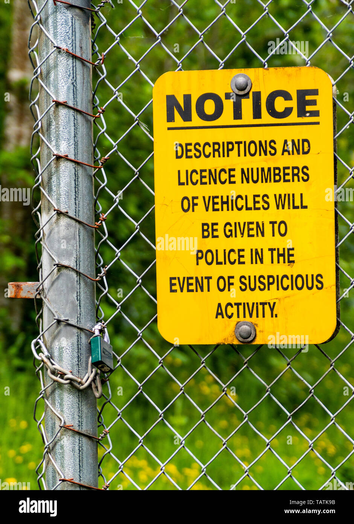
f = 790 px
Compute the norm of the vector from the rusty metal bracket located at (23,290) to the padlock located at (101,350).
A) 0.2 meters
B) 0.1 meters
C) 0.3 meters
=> A)
